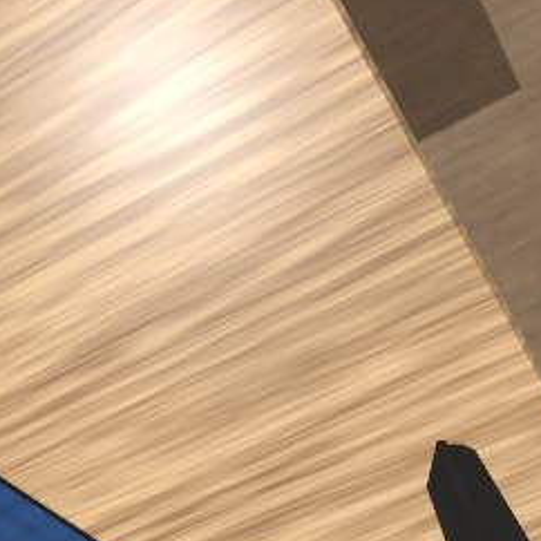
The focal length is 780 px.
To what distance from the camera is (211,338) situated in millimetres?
266

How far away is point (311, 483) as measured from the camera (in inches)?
12.37

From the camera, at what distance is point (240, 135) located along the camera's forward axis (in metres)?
0.222

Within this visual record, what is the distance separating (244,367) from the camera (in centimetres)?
27.6

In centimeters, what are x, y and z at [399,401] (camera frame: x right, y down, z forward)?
(4.3, 4.5, 29.3)

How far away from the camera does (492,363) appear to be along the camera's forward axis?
28.7 cm

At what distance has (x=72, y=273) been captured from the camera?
9.59 inches

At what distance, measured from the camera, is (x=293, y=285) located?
25.7 centimetres

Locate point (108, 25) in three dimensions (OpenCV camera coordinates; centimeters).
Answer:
(-4.3, -6.5, 19.7)

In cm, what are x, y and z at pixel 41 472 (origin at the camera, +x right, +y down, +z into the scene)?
(-8.6, 7.5, 29.5)

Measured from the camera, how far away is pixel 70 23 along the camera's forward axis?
0.195m

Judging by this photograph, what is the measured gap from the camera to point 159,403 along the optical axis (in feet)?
0.922
